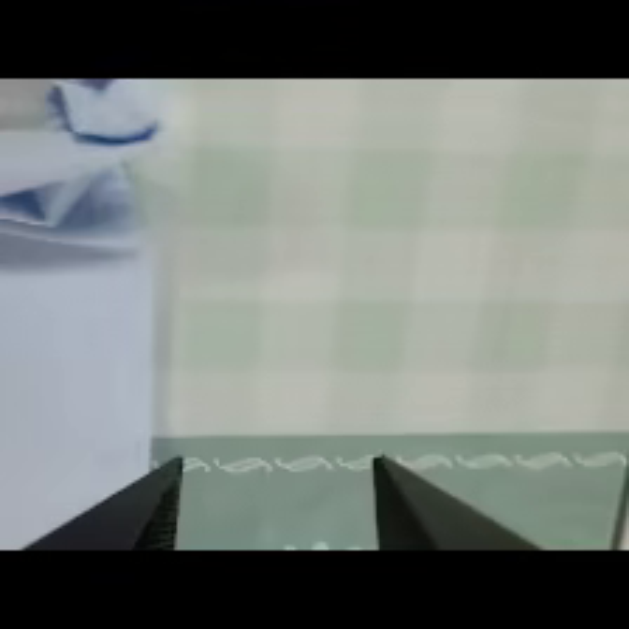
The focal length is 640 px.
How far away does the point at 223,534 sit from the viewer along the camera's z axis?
1.303 feet

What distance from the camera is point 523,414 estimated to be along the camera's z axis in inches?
15.25

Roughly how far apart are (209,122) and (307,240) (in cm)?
7.7

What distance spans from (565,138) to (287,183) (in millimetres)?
146

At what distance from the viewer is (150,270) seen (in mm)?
341

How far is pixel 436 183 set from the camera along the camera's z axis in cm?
33.8

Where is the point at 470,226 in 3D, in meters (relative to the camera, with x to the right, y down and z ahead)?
(0.106, -0.067, 0.347)

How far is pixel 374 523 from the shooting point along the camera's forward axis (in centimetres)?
40.3

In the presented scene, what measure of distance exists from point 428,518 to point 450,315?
0.229 metres

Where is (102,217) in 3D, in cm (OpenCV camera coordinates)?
(-8.7, -6.8, 33.0)

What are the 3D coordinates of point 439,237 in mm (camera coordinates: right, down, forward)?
(90, -61, 347)

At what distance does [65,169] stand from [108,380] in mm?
114

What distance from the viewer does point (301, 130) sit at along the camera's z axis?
32.4 cm

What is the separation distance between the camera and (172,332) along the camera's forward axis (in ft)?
1.159

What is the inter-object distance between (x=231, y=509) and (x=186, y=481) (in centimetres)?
3.3

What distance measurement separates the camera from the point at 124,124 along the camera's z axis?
0.317m

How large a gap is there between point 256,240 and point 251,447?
123 mm

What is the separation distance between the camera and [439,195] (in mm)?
340
